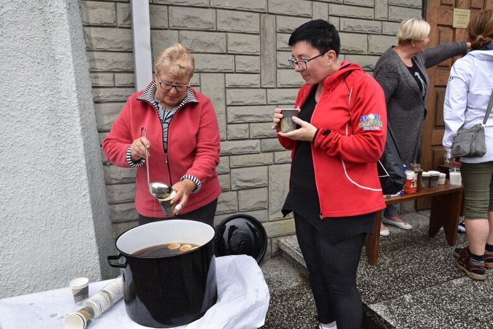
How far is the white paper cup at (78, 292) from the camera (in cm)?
125.7
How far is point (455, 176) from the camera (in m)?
3.213
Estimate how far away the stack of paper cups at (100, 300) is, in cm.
119.1
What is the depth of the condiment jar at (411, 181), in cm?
297.7
